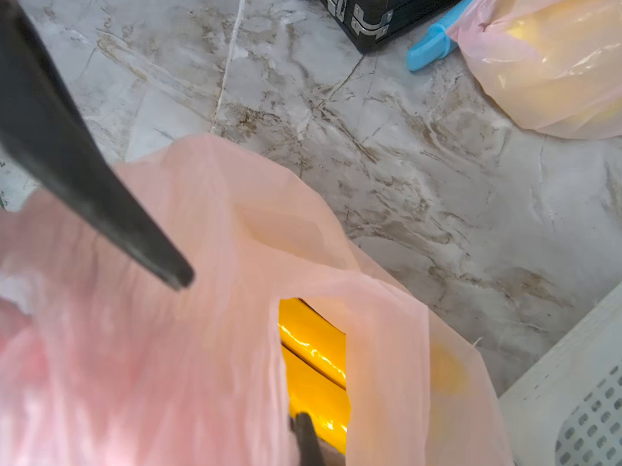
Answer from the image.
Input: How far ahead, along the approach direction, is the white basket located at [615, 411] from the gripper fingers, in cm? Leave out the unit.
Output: 10.4
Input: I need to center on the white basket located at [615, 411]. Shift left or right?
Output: right
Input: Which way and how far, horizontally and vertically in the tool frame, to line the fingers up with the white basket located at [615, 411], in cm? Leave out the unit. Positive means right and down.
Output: (25.8, 12.1)
